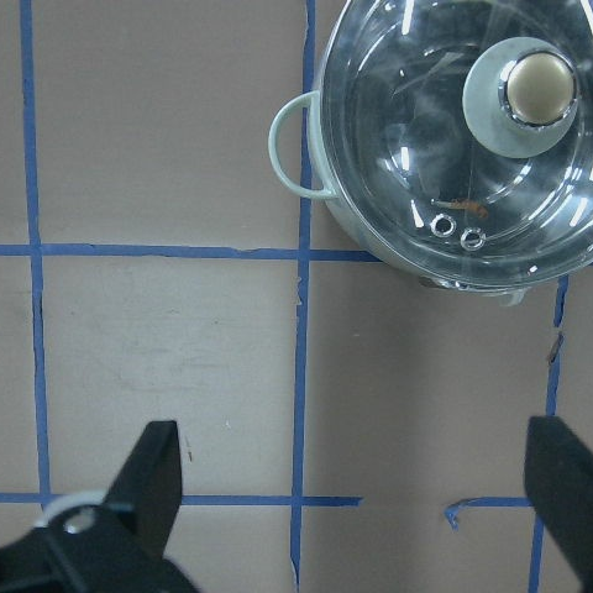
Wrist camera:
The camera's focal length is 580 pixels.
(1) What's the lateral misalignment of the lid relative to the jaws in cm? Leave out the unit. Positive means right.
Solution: +9.6
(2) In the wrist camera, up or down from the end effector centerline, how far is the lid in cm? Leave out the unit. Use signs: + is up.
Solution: +9.2
